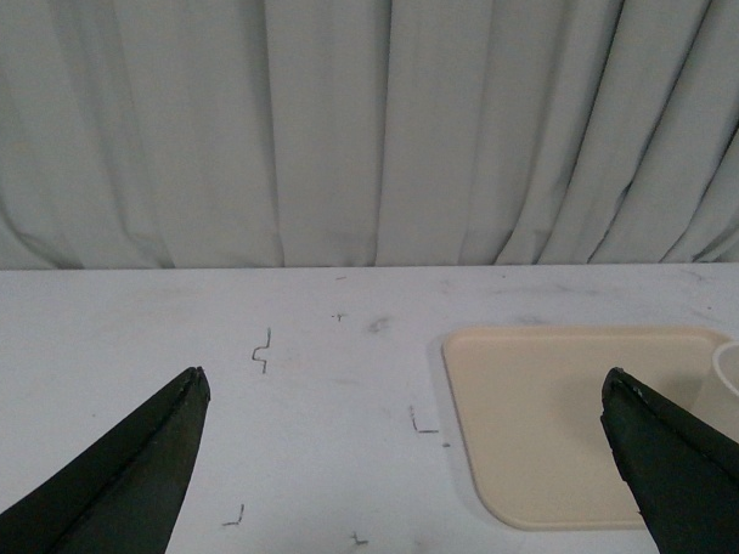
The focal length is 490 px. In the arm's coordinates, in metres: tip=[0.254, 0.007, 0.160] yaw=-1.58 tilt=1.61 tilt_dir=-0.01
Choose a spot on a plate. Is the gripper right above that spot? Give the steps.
Plate: pixel (534, 419)
Spot straight below the gripper: below the image
Error right in the image: about 0.155 m
Error up in the image: about 0.227 m
Image right, in the arm's axes = (cos(yaw), sin(yaw)) = (cos(-1.58), sin(-1.58)) = (-0.009, -1.000)
Image up, in the arm's axes = (-sin(yaw), cos(yaw)) = (1.000, -0.009)
Move = error right * image right + error up * image up = 0.155 * (-0.009, -1.000) + 0.227 * (1.000, -0.009) = (0.226, -0.157) m
Target = tip + move = (0.254, 0.007) + (0.226, -0.157) = (0.480, -0.150) m
Length of the move = sqrt(0.226^2 + (-0.157)^2) = 0.275 m
Lined up (within 0.02 m)? 0.275 >= 0.02, so no
